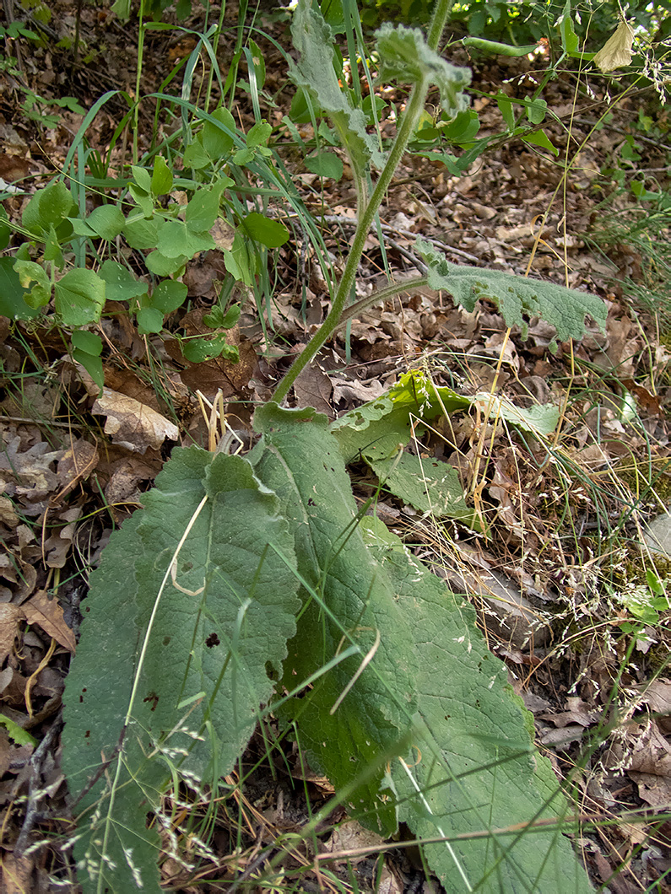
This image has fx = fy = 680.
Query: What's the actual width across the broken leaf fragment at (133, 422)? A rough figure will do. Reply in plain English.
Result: roughly 3 centimeters
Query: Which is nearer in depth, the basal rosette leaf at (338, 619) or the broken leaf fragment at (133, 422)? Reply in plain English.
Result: The basal rosette leaf is closest.
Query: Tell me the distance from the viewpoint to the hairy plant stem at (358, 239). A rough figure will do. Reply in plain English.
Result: 41 centimeters, roughly.
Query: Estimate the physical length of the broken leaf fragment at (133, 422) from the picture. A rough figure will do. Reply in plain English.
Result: My estimate is 6 centimeters.
